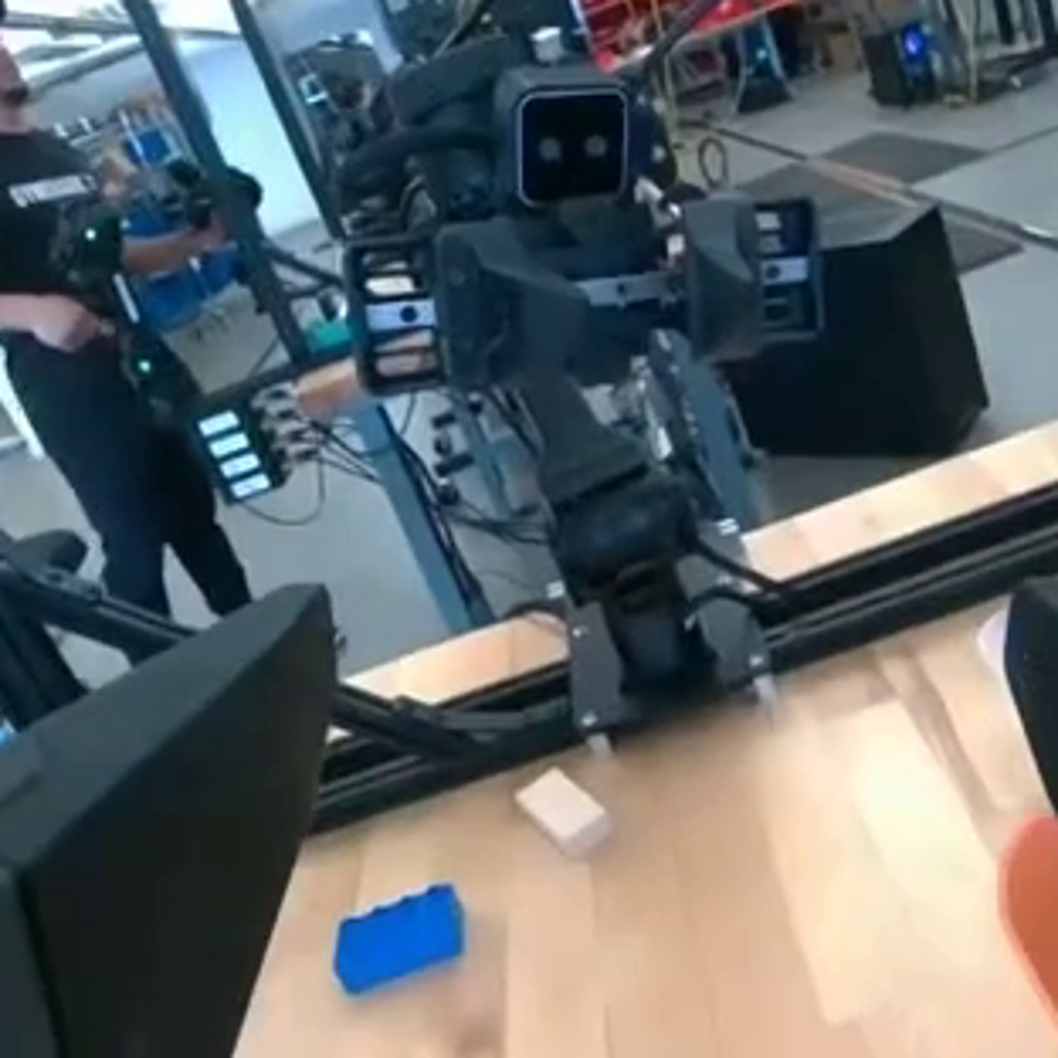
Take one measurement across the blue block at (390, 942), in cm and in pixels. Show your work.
Actual span ≈ 6.9 cm
Opposite edges: (336, 962), (464, 916)
Span in pixels = √((464 − 336)² + (962 − 916)²) = 136 px
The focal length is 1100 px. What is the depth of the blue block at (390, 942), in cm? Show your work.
Distance = focal length × actual span / span in pixels = 1100 × 6.9 / 136 = 55.8 cm
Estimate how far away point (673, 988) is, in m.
0.488
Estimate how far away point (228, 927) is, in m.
0.080
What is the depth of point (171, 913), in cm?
7.1
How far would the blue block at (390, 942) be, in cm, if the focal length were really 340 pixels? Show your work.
Distance = focal length × actual span / span in pixels = 340 × 6.9 / 136 = 17.2 cm
